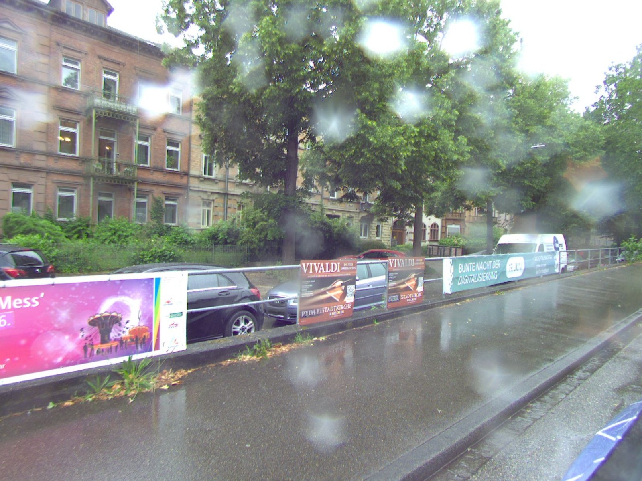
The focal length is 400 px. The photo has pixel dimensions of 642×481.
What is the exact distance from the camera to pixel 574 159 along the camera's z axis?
96.8 feet

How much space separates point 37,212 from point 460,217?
47569 mm

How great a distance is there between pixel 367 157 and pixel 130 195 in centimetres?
1790

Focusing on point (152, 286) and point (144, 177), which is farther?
point (144, 177)

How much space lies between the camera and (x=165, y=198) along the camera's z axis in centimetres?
2627

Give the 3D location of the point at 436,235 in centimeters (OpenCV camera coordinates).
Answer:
(1485, -70, 5291)

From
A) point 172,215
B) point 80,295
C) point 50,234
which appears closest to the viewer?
point 80,295

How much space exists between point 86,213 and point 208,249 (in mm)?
8202

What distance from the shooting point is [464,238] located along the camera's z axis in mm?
51109

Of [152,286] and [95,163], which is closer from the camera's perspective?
[152,286]

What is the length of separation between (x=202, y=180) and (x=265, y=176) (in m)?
13.1

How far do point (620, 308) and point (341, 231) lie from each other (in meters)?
19.8

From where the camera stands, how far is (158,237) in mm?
23113

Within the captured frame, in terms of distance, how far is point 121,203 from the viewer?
23601 millimetres

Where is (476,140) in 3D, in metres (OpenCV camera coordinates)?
(8.02, -5.05, 21.40)

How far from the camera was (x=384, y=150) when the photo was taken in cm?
1175

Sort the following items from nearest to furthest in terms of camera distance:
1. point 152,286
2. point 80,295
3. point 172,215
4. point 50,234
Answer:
1. point 80,295
2. point 152,286
3. point 50,234
4. point 172,215

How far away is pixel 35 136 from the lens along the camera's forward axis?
2010 cm

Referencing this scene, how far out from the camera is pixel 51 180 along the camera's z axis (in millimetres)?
20801

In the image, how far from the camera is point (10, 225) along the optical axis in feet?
51.1

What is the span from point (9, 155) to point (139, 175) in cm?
675

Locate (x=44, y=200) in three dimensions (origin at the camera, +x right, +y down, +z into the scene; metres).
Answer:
(-15.07, -2.10, 20.60)
